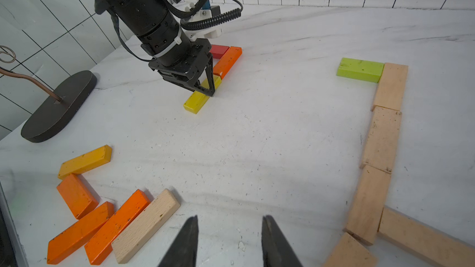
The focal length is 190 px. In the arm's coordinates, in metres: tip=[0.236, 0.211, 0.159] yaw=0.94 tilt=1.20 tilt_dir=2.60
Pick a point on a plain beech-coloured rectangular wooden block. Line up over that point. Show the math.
Plain beech-coloured rectangular wooden block: pixel (436, 256)
Going straight down, the gripper lands at: (261, 262)
Gap right in the picture ≈ 0.152 m
Gap up in the picture ≈ 0.000 m
Picture right, in the arm's axes = (cos(yaw), sin(yaw)) = (cos(0.94), sin(0.94)) = (0.590, 0.808)
Picture up, in the arm's axes = (-sin(yaw), cos(yaw)) = (-0.808, 0.590)
Move = gap right × picture right + gap up × picture up = 0.152 × (0.590, 0.808) + 0.000 × (-0.808, 0.590) = (0.090, 0.123) m
New position = tip + move = (0.236, 0.211) + (0.090, 0.123) = (0.326, 0.334) m
Length of the move = √(0.090² + 0.123²) = 0.152 m
Lined up already (within 0.02 m)? 0.152 ≥ 0.02, so no
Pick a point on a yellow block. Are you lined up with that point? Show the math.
Yellow block: pixel (97, 157)
Going straight down, the gripper lands at: (261, 262)
Gap right in the picture ≈ -0.272 m
Gap up in the picture ≈ 0.145 m
Picture right, in the arm's axes = (cos(yaw), sin(yaw)) = (cos(0.94), sin(0.94)) = (0.590, 0.808)
Picture up, in the arm's axes = (-sin(yaw), cos(yaw)) = (-0.808, 0.590)
Move = gap right × picture right + gap up × picture up = -0.272 × (0.590, 0.808) + 0.145 × (-0.808, 0.590) = (-0.278, -0.134) m
New position = tip + move = (0.236, 0.211) + (-0.278, -0.134) = (-0.042, 0.077) m
Length of the move = √((-0.278)² + (-0.134)²) = 0.309 m
Lined up (within 0.02 m)? 0.309 ≥ 0.02, so no
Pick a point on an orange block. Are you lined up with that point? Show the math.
Orange block: pixel (97, 247)
Going straight down, the gripper lands at: (261, 262)
Gap right in the picture ≈ -0.207 m
Gap up in the picture ≈ 0.017 m
Picture right, in the arm's axes = (cos(yaw), sin(yaw)) = (cos(0.94), sin(0.94)) = (0.590, 0.808)
Picture up, in the arm's axes = (-sin(yaw), cos(yaw)) = (-0.808, 0.590)
Move = gap right × picture right + gap up × picture up = -0.207 × (0.590, 0.808) + 0.017 × (-0.808, 0.590) = (-0.136, -0.157) m
New position = tip + move = (0.236, 0.211) + (-0.136, -0.157) = (0.100, 0.054) m
Length of the move = √((-0.136)² + (-0.157)²) = 0.208 m
Lined up (within 0.02 m)? 0.208 ≥ 0.02, so no
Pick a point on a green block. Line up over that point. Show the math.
Green block: pixel (354, 68)
Going straight down, the gripper lands at: (261, 262)
Gap right in the picture ≈ 0.179 m
Gap up in the picture ≈ 0.235 m
Picture right, in the arm's axes = (cos(yaw), sin(yaw)) = (cos(0.94), sin(0.94)) = (0.590, 0.808)
Picture up, in the arm's axes = (-sin(yaw), cos(yaw)) = (-0.808, 0.590)
Move = gap right × picture right + gap up × picture up = 0.179 × (0.590, 0.808) + 0.235 × (-0.808, 0.590) = (-0.084, 0.283) m
New position = tip + move = (0.236, 0.211) + (-0.084, 0.283) = (0.152, 0.494) m
Length of the move = √((-0.084)² + 0.283²) = 0.295 m
Lined up already (within 0.02 m)? 0.295 ≥ 0.02, so no
